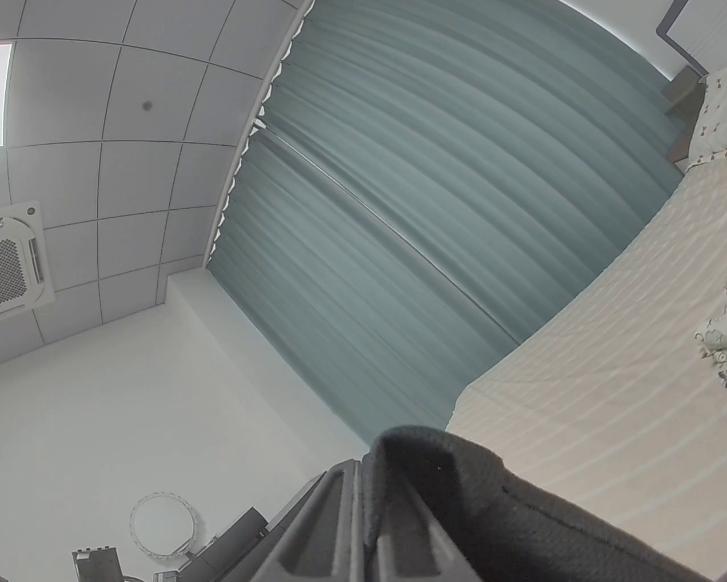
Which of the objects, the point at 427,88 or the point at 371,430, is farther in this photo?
the point at 371,430

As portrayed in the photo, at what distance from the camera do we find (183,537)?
1492 millimetres

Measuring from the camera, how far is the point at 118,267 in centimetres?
208.8

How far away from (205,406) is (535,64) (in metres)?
3.430

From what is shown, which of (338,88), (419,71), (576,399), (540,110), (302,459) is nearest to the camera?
(576,399)

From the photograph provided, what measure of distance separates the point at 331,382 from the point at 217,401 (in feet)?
3.570

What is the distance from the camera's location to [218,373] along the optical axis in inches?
101.24

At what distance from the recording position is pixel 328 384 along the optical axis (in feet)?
8.369

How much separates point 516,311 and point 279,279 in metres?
1.865

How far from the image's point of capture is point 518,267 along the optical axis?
156.1cm

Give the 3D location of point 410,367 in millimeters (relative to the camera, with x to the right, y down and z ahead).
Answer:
(341, 553, 2096)

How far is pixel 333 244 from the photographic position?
214.1cm

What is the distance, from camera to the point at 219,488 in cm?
191.5

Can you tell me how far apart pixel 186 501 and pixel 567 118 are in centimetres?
348.3

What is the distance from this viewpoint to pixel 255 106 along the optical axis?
211.3 cm

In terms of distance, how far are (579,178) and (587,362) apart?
3.548 feet

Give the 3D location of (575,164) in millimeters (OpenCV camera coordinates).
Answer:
(1095, -665, 1277)

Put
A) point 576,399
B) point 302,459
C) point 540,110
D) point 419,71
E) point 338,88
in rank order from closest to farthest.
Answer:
1. point 576,399
2. point 540,110
3. point 419,71
4. point 338,88
5. point 302,459

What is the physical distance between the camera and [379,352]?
2.202 meters

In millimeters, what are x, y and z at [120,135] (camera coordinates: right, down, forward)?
(-1549, -1025, 1437)

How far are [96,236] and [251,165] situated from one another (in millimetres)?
1381

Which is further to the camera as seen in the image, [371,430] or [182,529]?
[371,430]

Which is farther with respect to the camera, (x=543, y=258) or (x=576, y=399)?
(x=543, y=258)
